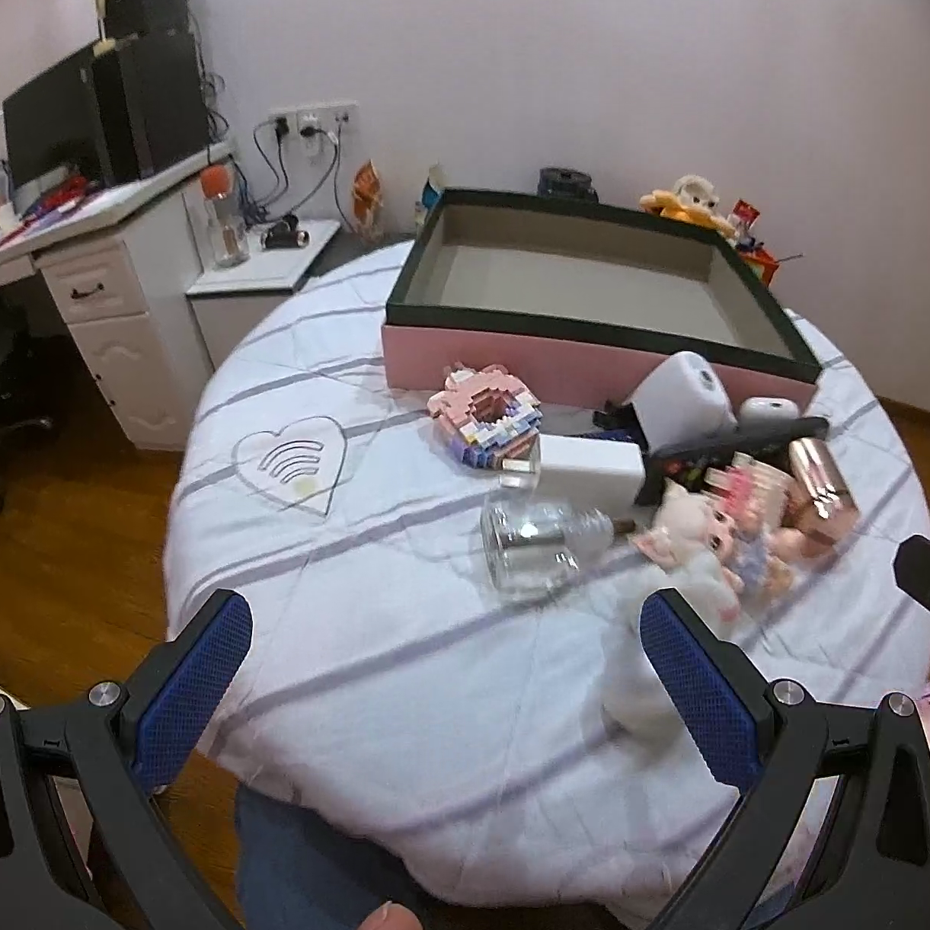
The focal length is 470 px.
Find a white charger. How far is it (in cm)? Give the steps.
Position in the image: (591, 464)
Endpoints: (502, 467), (643, 481)
Size in the image = sqrt((643 - 502)^2 + (481 - 467)^2) = 142 px
True size ≈ 6.8 cm
Distance from the camera = focal length * true size / size in the image = 470 * 6.8 / 142 = 22.5 cm
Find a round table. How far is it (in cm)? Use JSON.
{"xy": [423, 688], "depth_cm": 17.0}
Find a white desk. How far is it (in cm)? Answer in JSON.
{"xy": [96, 262], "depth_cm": 73.5}
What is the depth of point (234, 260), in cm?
101.9
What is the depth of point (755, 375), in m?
0.24
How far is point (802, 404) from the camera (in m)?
0.24
